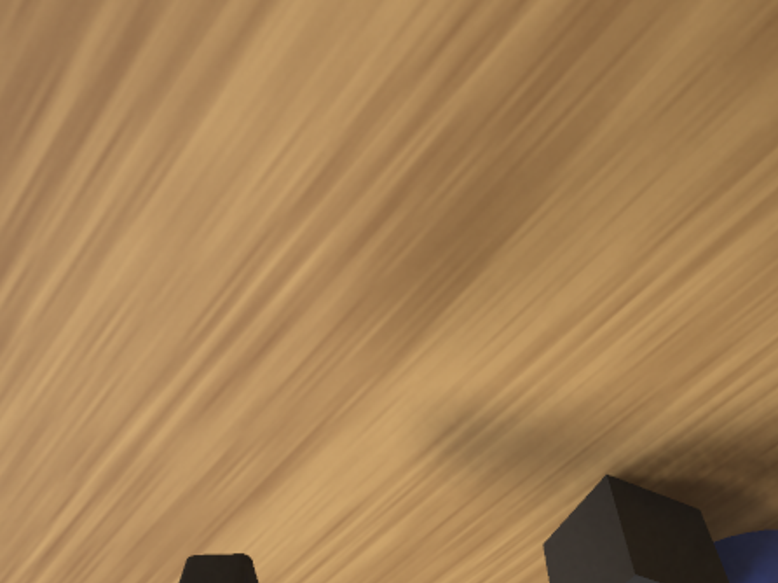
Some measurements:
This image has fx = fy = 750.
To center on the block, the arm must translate right.
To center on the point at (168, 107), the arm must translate left.
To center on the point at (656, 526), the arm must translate right.
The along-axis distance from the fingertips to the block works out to 1.7 cm.
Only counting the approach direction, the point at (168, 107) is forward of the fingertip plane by 4.2 cm.
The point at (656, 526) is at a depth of 16.4 cm.
